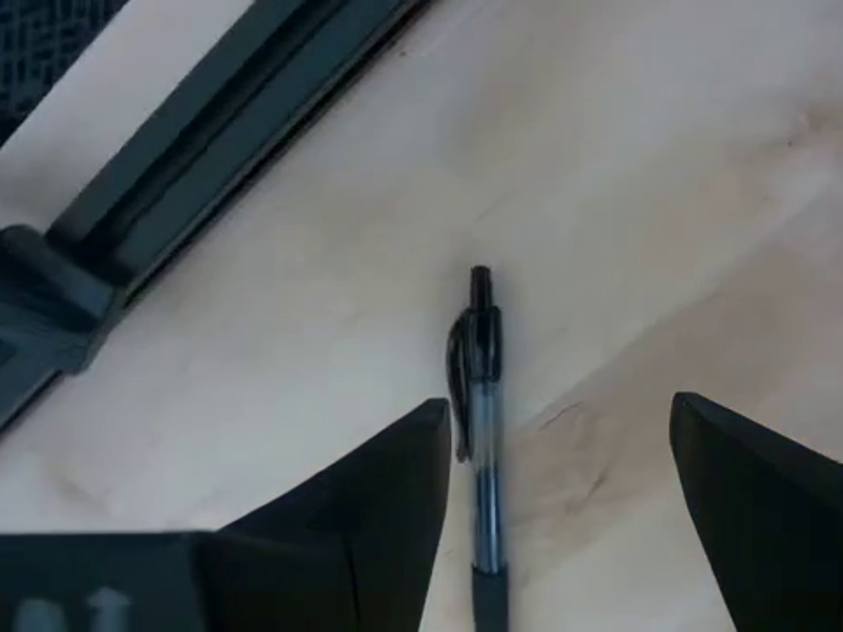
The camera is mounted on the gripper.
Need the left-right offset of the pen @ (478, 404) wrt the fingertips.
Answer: left by 0.018 m
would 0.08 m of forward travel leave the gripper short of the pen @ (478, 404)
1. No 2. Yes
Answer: 1.
